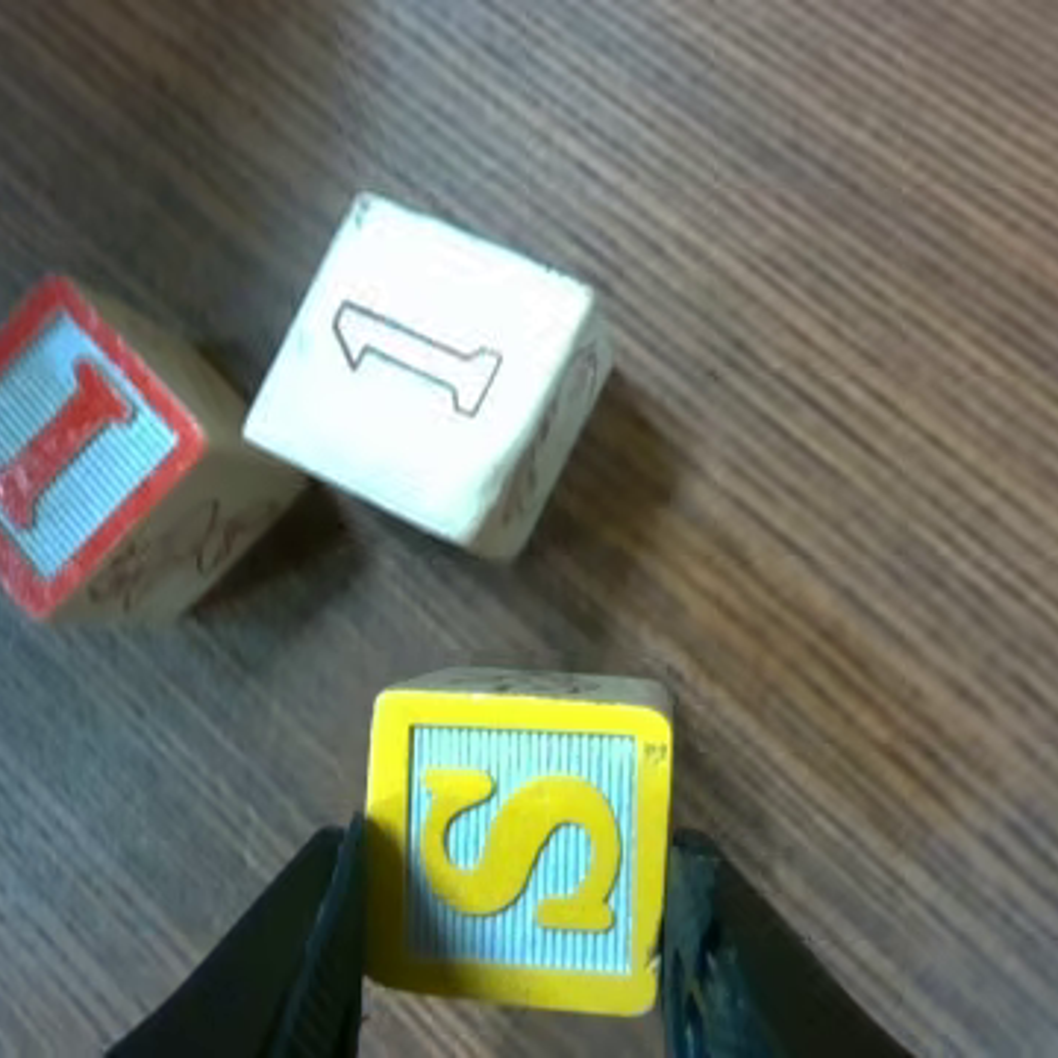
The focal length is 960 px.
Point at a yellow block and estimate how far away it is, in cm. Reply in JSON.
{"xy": [515, 812], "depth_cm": 9.0}
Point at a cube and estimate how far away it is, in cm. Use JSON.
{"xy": [98, 483], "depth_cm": 10.6}
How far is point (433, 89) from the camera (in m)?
0.136
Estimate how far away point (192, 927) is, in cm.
13.1
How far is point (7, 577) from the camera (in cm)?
10.7
